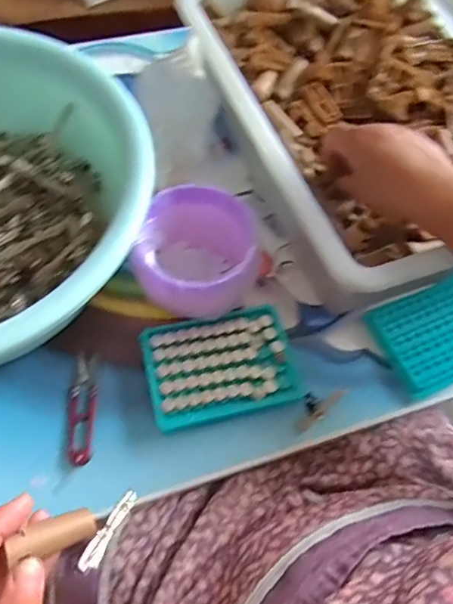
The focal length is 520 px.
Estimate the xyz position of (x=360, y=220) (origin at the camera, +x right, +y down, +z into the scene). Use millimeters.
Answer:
(125, -77, 487)

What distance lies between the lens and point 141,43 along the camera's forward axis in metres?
0.706

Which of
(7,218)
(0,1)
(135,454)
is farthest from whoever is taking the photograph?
(0,1)

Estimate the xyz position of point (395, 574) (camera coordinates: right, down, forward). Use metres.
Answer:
(0.090, 0.146, 0.285)

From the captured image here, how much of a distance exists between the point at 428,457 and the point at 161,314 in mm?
276

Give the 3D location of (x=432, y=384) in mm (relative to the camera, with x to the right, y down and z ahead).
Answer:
(189, 76, 486)

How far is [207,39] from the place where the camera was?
530mm

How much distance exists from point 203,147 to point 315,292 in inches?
8.32

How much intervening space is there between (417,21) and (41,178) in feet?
1.493

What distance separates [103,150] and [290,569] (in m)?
0.390

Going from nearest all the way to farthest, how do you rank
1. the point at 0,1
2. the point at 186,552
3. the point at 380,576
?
1. the point at 380,576
2. the point at 186,552
3. the point at 0,1

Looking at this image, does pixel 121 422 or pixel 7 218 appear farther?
pixel 7 218

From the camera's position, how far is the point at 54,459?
43.7cm

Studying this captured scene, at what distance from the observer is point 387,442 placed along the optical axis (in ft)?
1.564

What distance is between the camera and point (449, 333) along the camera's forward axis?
1.682 feet

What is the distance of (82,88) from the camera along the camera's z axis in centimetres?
48.8

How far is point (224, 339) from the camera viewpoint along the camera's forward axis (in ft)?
1.580

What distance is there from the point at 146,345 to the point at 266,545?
0.196 meters

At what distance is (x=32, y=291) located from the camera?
1.543 ft

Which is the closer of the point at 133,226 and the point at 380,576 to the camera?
the point at 380,576

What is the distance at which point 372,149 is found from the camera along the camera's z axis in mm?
420

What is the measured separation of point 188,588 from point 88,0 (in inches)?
30.50

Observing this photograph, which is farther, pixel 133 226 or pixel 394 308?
pixel 394 308
